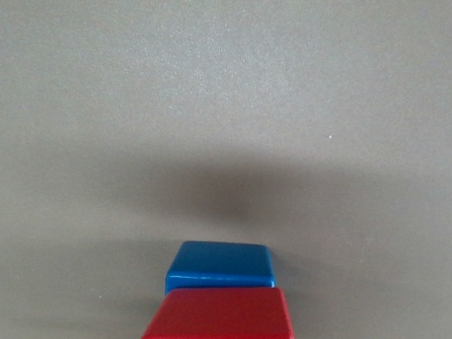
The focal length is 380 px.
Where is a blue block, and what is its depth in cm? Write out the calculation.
Pixel: (202, 264)
Edge pixels: (169, 267), (271, 261)
Size in pixels = sqrt((271 - 169)^2 + (267 - 261)^2) = 102 px
Physical size: about 5.0 cm
Distance = focal length * physical size / size in pixels = 380 * 5.0 / 102 = 18.6 cm
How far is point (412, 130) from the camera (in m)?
0.203
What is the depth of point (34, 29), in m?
0.185
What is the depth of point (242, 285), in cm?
17.1
